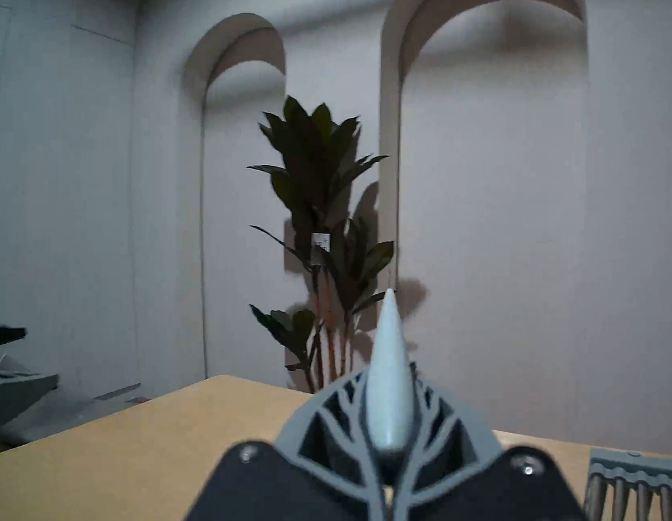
<question>How far away does pixel <202, 364> sit from the point where this was shot?</question>
<answer>2.52 metres</answer>
<question>How far away does pixel <579, 124> sit from the point where this was shot?</question>
<answer>1.35 metres</answer>
<question>How far away does pixel <47, 81> sit from the point where this was shot?</question>
<answer>2.01 metres</answer>
<question>How far away does pixel <100, 299> sit from the point where this was shot?</question>
<answer>2.38 metres</answer>
<question>How far away does pixel <601, 119> sit from the point where this was shot?</question>
<answer>1.17 metres</answer>
<question>How far away does pixel <237, 255> sit from the point where this was shot?</question>
<answer>2.30 metres</answer>
<question>i need the depth for pixel <587, 354></question>
<answer>1.22 metres</answer>
